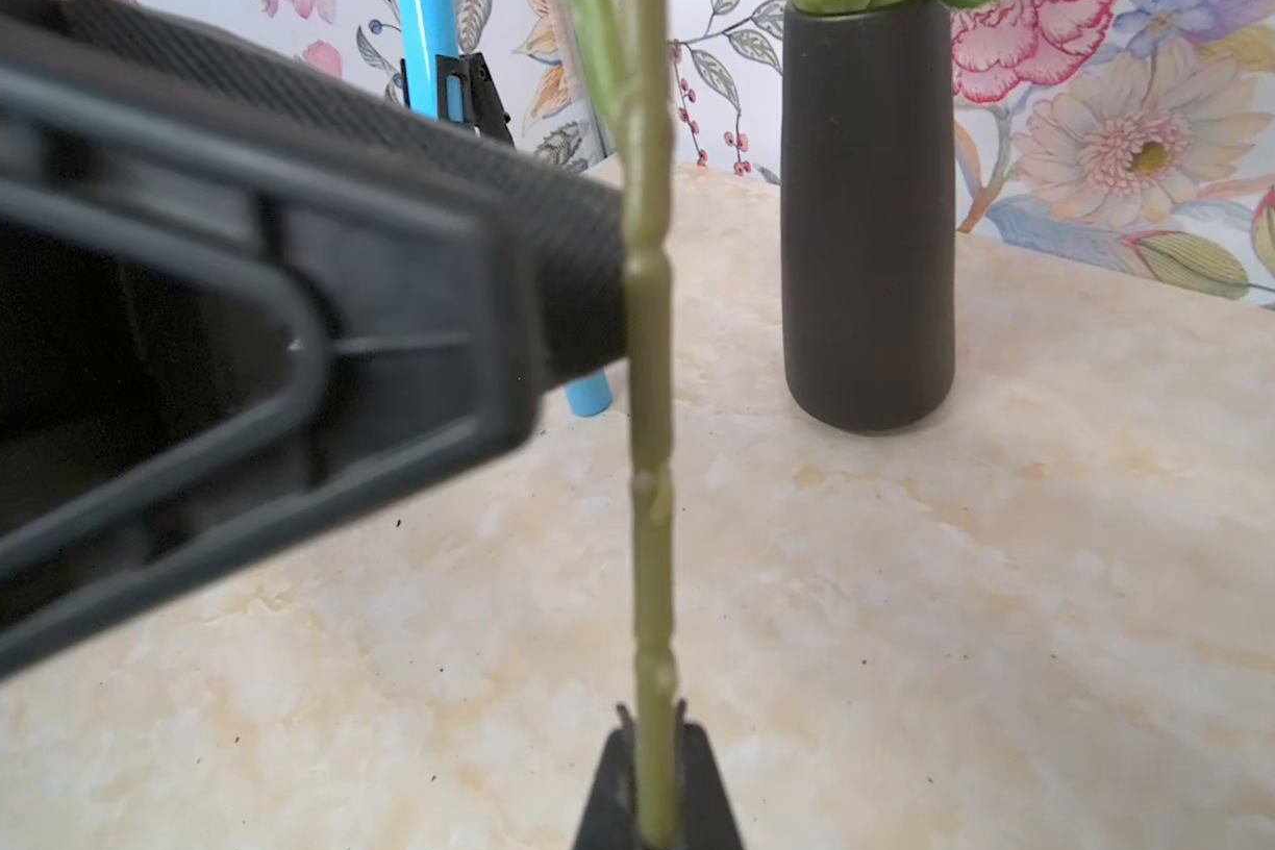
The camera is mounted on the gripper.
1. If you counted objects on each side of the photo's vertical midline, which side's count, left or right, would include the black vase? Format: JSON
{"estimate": "right"}
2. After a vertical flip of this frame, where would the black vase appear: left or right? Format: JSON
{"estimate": "right"}
